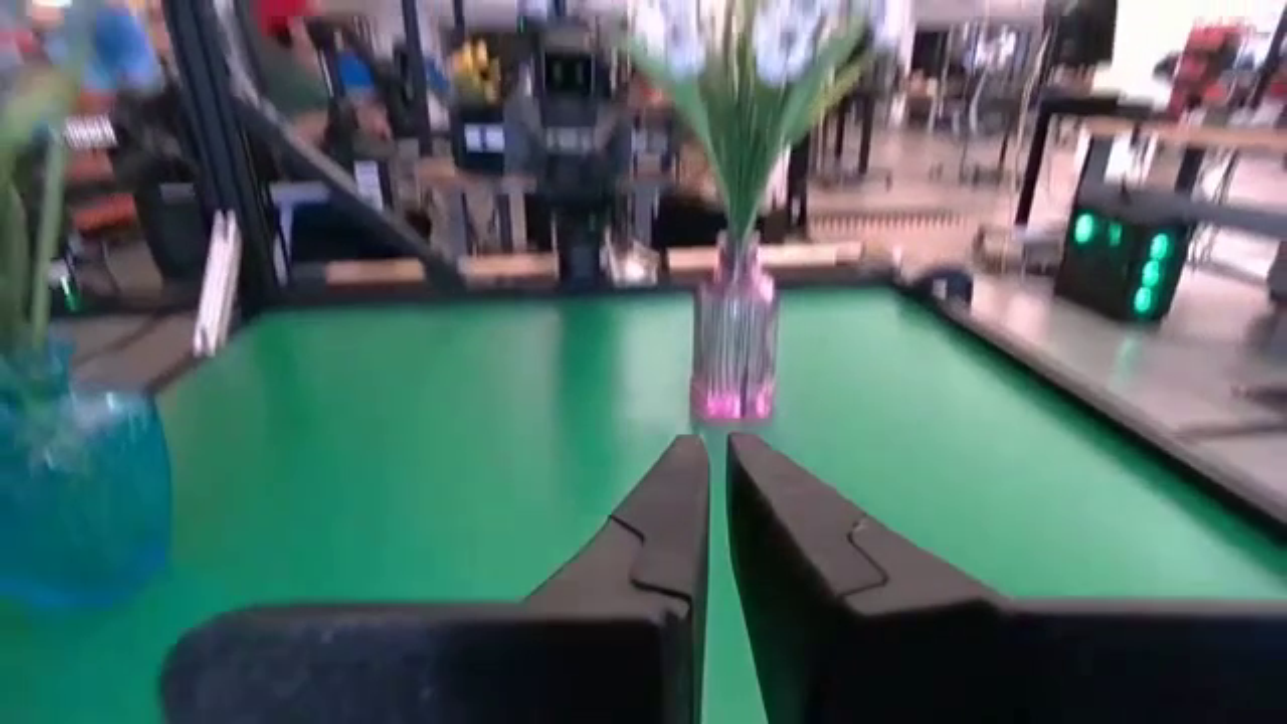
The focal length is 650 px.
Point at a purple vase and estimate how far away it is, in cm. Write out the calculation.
Pixel: (734, 310)
Opposite edges: (694, 328), (774, 331)
Apparent size = √((774 - 694)² + (331 - 328)²) = 80 px
Physical size ≈ 5.7 cm
Distance from the camera = focal length × physical size / apparent size = 650 × 5.7 / 80 = 46.3 cm
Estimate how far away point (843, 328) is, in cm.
65.5
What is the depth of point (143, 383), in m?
0.57
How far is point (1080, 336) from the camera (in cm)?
286.2
